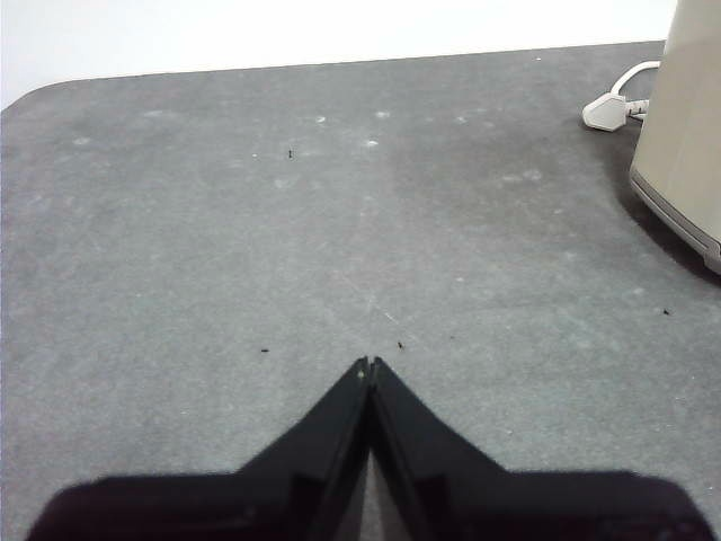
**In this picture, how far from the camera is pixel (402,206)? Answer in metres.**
0.383 metres

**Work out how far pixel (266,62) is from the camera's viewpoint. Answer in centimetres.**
68.1 centimetres

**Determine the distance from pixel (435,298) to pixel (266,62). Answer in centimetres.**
51.2 centimetres

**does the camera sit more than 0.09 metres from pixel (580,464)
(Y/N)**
Y

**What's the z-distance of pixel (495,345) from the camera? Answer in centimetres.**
26.7 centimetres

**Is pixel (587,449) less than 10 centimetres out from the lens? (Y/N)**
N

